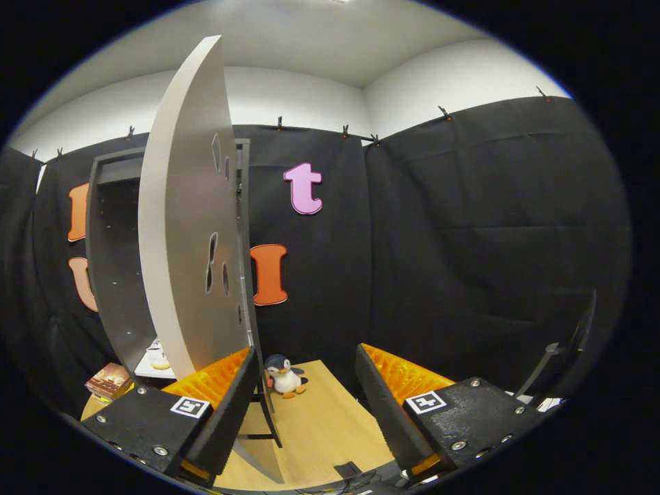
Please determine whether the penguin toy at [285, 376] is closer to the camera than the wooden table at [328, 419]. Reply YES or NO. NO
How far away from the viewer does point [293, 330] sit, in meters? Somewhere near 1.122 m.
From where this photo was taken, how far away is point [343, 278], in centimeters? Looks like 125.5 cm.
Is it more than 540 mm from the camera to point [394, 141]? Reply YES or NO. YES
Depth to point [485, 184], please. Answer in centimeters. The camera is 71.0 cm from point [485, 184].
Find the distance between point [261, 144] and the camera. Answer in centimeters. 106.5 cm.
